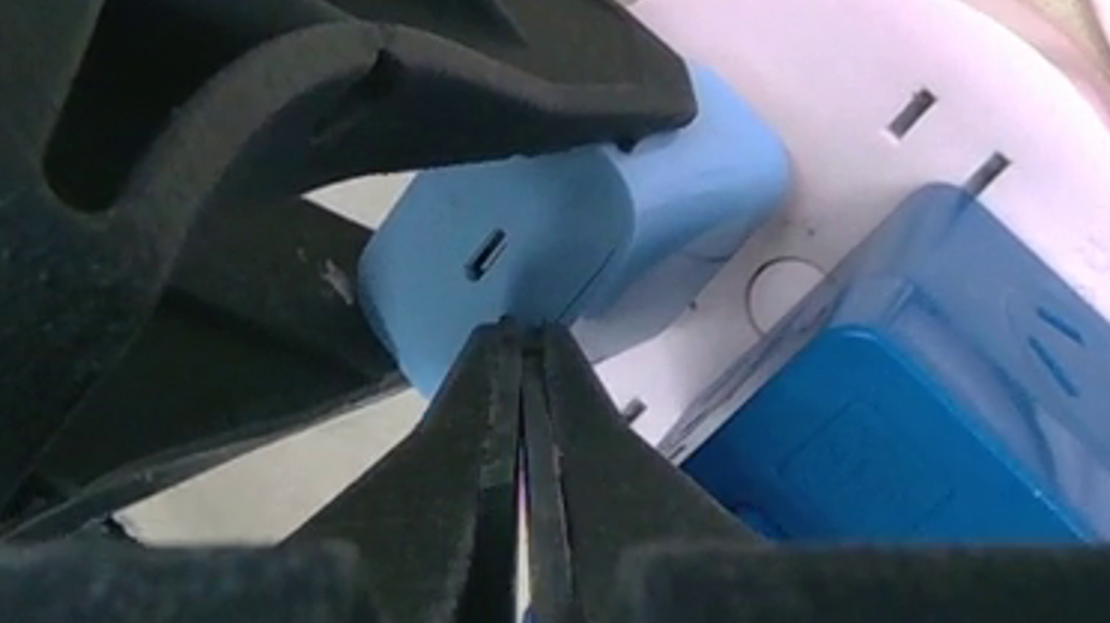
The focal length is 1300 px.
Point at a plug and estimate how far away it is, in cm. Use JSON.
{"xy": [586, 236], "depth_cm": 15.0}
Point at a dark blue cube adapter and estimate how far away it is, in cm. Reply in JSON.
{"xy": [944, 406], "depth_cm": 12.4}
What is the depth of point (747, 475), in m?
0.130
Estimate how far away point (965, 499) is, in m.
0.124
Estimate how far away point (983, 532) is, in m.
0.124
